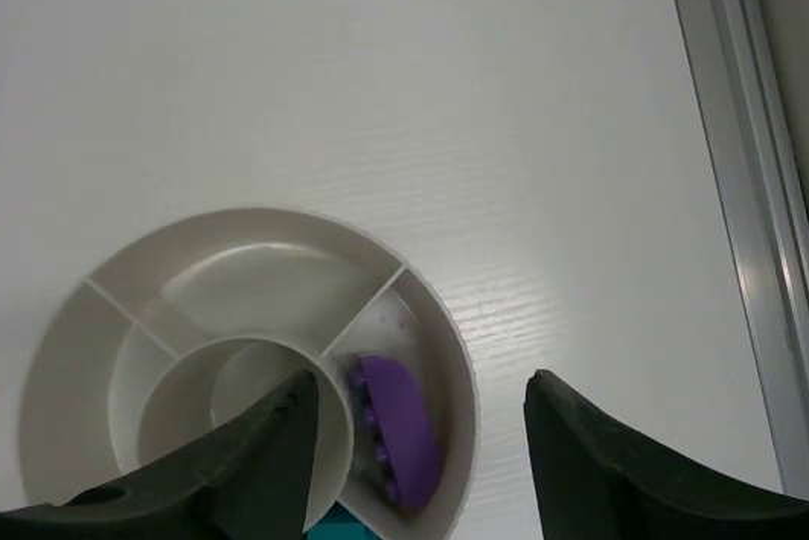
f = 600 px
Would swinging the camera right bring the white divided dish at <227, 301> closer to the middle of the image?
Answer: no
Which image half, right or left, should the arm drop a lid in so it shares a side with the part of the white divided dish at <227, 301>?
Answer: left
